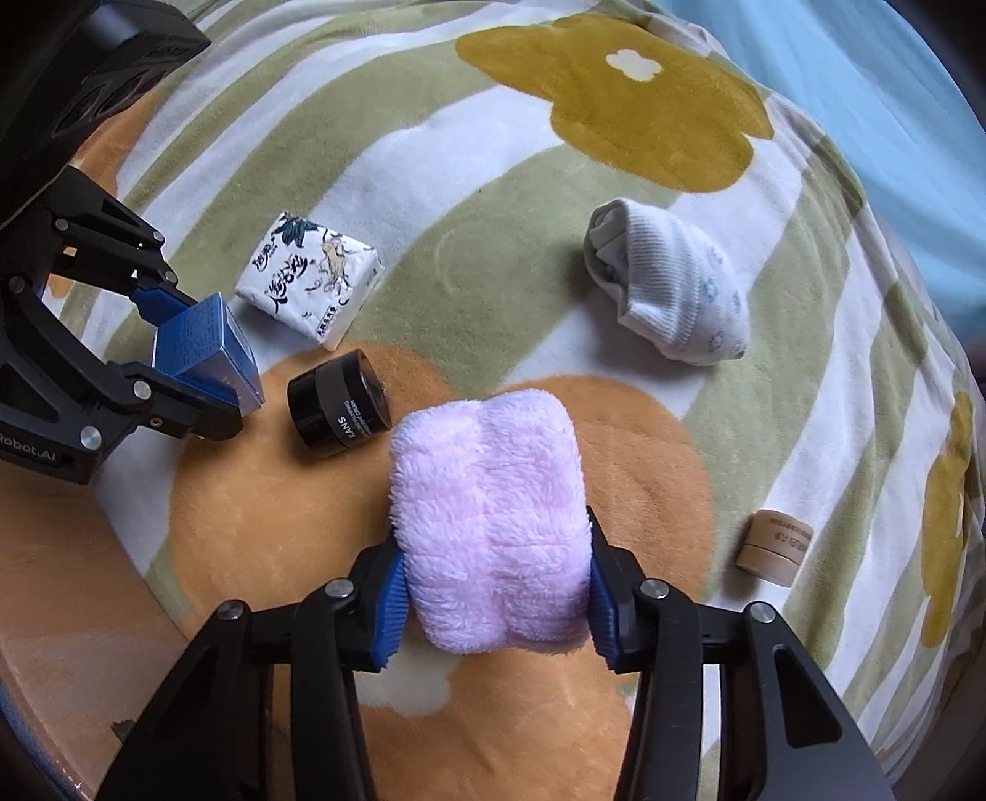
Estimate the distance from the camera to the white sock at pixel 655,251. Report lengths in inches.
Answer:
5.1 in
If I drew a straight line from the white sock at pixel 655,251 to the fluffy pink cloth at pixel 487,490, how long would it be (inches)?
Answer:
4.5 in
From where this photo was taken, how far away is the fluffy pink cloth at pixel 487,490 (inches)?
Answer:
3.6 in
Does the fluffy pink cloth at pixel 487,490 measure less than 4 in from side to side?
Answer:
yes
